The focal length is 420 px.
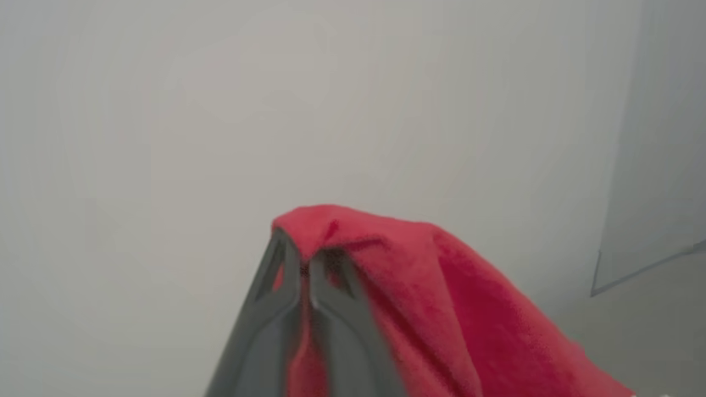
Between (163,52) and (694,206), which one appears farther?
(694,206)

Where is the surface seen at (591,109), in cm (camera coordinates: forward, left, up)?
(58.8, -32.5, 12.3)

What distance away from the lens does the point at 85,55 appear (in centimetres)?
30.1

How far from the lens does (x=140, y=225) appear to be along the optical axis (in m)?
0.395

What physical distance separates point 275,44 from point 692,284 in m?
0.685

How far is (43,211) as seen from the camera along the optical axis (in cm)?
35.3

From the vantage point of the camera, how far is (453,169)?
0.527 meters

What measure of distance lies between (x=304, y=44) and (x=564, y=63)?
343 mm

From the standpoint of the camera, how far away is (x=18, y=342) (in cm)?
39.7

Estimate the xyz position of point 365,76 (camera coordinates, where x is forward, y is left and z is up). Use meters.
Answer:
(0.416, -0.013, 0.124)

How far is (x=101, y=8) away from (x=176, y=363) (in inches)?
15.50

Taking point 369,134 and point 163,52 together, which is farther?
point 369,134

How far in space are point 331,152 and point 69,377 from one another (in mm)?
378

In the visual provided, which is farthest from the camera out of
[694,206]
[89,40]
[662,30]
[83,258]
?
[694,206]

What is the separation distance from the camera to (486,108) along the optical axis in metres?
0.505

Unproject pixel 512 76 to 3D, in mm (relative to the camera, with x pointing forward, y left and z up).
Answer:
(498, -187, 145)

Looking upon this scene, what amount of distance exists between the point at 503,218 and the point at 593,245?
240mm

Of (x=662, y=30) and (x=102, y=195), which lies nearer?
(x=102, y=195)

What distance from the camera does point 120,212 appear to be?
381 millimetres

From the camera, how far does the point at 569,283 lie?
76.8 cm

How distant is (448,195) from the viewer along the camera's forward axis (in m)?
0.545

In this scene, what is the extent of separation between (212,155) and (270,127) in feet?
0.207

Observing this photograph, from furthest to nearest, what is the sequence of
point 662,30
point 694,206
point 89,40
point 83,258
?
point 694,206, point 662,30, point 83,258, point 89,40
